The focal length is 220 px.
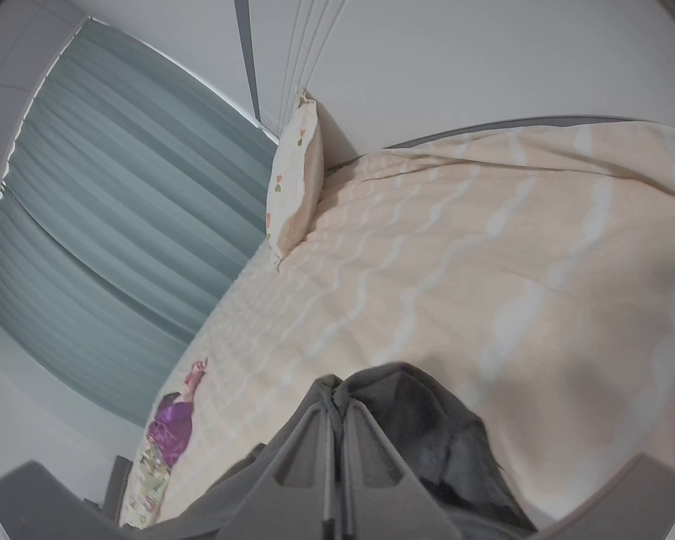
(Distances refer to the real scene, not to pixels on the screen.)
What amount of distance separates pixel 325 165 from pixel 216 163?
952 millimetres

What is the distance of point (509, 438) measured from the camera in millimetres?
73

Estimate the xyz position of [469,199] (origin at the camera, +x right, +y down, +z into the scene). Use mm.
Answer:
(141, -77, 210)

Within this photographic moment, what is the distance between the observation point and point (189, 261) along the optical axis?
137.3 centimetres

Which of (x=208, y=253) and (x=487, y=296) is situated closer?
(x=487, y=296)

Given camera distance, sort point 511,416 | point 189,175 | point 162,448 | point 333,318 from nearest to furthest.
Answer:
point 511,416 < point 333,318 < point 162,448 < point 189,175

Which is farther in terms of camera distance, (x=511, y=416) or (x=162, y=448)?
(x=162, y=448)

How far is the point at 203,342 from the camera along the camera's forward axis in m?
0.826

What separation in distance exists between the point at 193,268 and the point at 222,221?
0.412 meters

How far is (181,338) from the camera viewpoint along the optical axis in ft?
4.860

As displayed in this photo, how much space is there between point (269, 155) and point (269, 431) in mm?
1559

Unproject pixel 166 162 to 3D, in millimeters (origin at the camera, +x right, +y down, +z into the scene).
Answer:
(-1104, -733, 1129)

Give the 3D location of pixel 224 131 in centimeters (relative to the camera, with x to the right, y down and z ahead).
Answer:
(-73.3, -92.7, 121.7)

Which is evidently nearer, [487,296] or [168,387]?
[487,296]

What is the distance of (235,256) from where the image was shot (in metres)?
1.479

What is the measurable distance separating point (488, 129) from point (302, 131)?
416mm

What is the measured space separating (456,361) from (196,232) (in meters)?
1.636

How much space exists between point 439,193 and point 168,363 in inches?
86.60

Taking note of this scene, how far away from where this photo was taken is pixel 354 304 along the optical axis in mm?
239

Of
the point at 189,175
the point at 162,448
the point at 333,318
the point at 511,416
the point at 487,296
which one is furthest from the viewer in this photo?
the point at 189,175

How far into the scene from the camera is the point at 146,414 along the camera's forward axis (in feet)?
4.909

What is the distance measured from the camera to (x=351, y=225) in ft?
1.277

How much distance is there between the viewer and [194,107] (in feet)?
3.567
